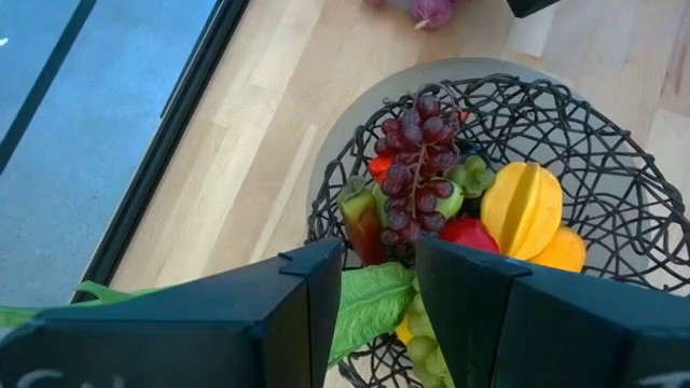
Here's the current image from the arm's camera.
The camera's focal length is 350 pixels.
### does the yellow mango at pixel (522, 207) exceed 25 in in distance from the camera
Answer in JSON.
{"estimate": false}

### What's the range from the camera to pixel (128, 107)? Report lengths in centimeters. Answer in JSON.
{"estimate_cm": 134.4}

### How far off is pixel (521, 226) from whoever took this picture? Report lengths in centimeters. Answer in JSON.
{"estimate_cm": 32.3}

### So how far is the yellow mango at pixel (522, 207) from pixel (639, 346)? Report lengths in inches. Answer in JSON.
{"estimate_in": 12.4}

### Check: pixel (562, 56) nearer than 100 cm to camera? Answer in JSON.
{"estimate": true}

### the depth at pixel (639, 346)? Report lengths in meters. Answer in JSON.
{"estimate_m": 0.040}

